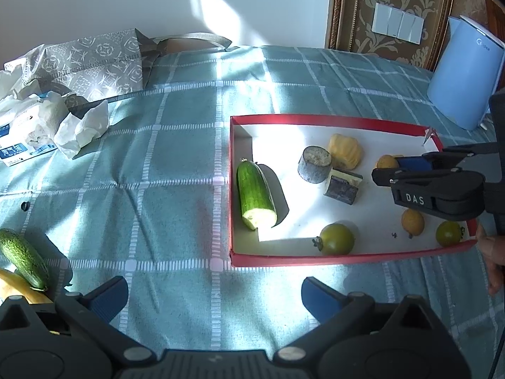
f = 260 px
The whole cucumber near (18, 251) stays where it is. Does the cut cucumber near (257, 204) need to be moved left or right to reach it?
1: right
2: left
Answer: 2
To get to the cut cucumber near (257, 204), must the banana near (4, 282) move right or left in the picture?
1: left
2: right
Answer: 2
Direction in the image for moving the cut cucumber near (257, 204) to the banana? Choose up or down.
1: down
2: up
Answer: 1
